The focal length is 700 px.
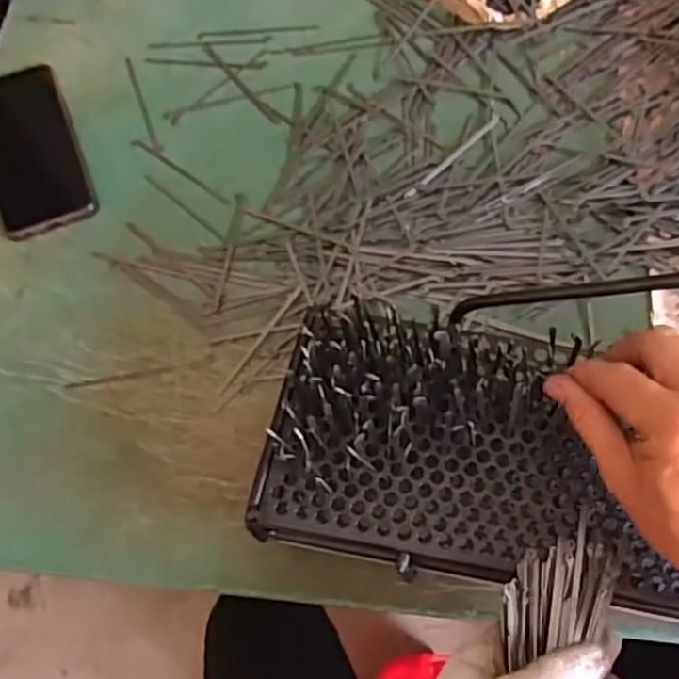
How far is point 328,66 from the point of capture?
669mm

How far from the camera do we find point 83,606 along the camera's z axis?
1.081 m

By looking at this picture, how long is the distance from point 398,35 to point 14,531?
0.518 meters

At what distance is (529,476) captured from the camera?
0.387 m

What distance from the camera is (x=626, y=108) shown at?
0.598 m

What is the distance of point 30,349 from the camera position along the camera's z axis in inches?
22.62

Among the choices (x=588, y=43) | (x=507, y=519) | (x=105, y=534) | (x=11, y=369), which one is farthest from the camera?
(x=588, y=43)

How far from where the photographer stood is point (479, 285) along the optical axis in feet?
1.765

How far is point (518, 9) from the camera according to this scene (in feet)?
2.129

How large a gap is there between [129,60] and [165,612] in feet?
2.454

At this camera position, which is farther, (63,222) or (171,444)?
(63,222)

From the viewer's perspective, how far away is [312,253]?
573mm

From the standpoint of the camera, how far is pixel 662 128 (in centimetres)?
58.1

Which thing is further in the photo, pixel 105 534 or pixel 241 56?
pixel 241 56

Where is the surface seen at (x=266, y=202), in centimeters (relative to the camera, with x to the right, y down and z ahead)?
(-5.7, -10.9, 61.1)

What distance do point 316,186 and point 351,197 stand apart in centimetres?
3.4

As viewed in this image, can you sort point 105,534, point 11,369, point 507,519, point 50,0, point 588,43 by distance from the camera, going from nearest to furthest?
point 507,519 → point 105,534 → point 11,369 → point 588,43 → point 50,0

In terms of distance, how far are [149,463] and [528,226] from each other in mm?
340

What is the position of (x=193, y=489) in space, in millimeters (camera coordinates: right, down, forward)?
(-101, 108, 503)

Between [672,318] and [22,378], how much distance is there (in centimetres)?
49.4

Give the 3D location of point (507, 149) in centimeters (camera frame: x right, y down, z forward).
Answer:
(14.2, -15.5, 59.6)

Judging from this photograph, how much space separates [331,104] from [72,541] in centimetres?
41.3
